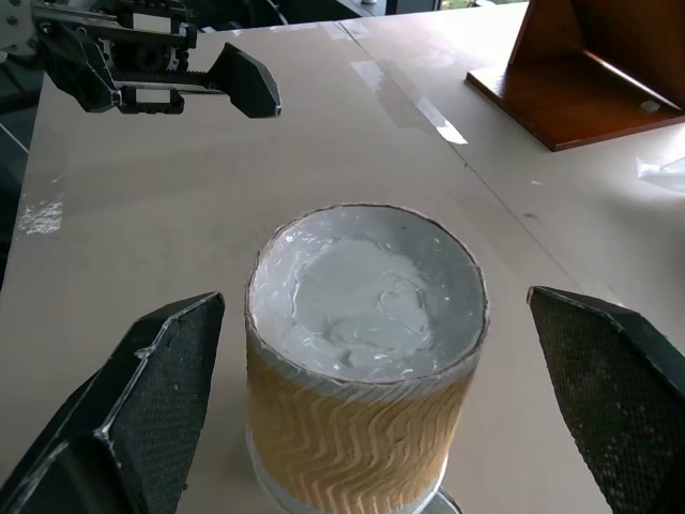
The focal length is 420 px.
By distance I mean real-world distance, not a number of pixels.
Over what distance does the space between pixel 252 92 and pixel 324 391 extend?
0.197m

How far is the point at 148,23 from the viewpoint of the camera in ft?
0.759

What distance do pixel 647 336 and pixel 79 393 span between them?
0.089 m

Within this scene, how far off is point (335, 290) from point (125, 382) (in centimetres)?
5.9

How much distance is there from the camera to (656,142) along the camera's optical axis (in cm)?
45.3

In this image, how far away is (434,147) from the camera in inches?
16.74

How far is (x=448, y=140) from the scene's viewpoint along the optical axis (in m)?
0.435

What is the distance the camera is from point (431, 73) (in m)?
0.543

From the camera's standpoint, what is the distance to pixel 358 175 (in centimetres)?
38.6

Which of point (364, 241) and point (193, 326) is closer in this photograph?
point (193, 326)

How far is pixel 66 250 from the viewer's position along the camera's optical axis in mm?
306

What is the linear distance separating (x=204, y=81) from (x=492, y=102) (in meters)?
0.369

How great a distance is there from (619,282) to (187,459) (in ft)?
1.113

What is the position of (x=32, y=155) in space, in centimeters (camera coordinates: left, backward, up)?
(27.5, -37.7, 9.0)

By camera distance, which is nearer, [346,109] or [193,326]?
[193,326]

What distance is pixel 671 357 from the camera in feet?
0.211

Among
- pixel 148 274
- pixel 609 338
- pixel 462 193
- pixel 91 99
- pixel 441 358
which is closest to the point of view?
pixel 609 338

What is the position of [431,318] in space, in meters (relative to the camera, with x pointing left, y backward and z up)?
(-0.024, -0.106, -0.016)

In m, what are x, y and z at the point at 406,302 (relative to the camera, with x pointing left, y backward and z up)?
(-0.018, -0.109, -0.012)

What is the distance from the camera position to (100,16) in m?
0.218

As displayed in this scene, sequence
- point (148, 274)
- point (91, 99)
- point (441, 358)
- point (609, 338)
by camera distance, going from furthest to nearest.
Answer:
point (148, 274)
point (91, 99)
point (441, 358)
point (609, 338)

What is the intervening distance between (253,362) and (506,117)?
0.467 meters

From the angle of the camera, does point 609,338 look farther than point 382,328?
No
